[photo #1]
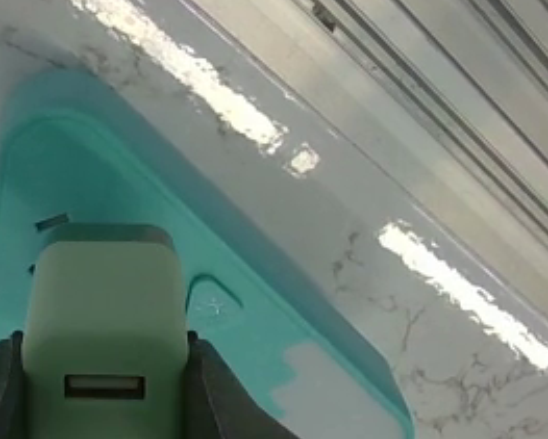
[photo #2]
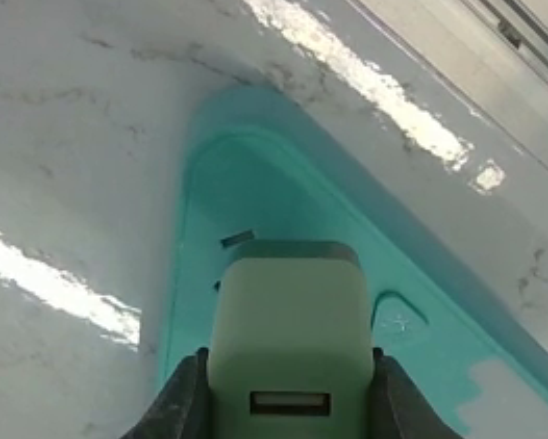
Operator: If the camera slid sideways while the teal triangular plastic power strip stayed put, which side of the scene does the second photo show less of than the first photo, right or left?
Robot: right
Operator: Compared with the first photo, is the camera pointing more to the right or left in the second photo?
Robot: left
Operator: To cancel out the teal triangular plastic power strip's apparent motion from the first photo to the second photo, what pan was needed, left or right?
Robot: right
